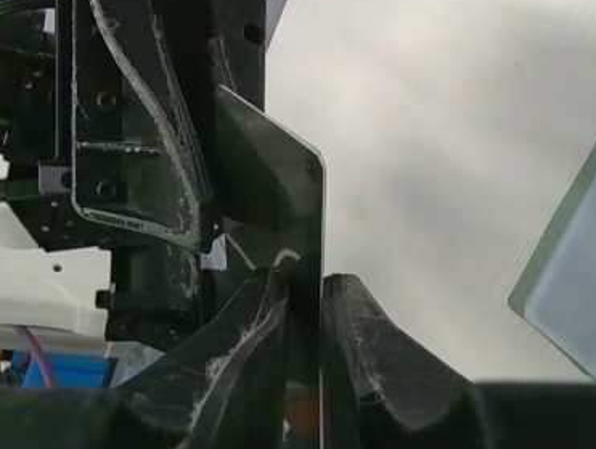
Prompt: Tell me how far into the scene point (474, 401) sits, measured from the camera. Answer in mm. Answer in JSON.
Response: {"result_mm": 30}

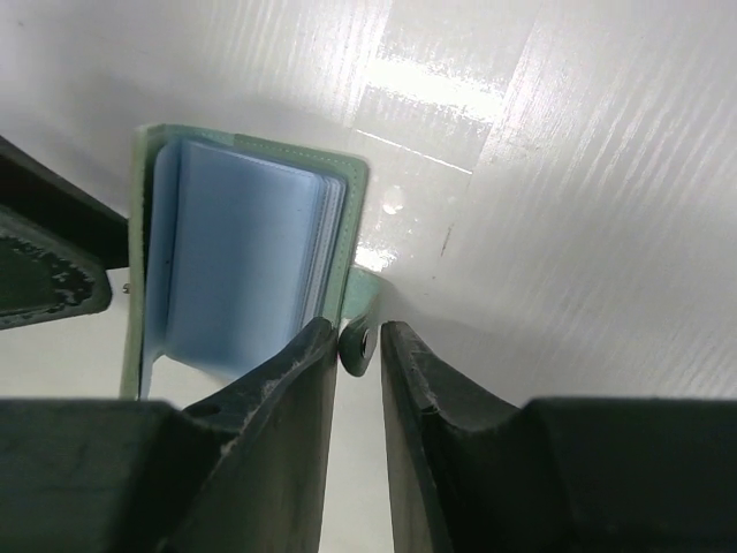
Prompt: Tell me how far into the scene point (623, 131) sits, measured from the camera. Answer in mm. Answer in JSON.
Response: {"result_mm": 144}

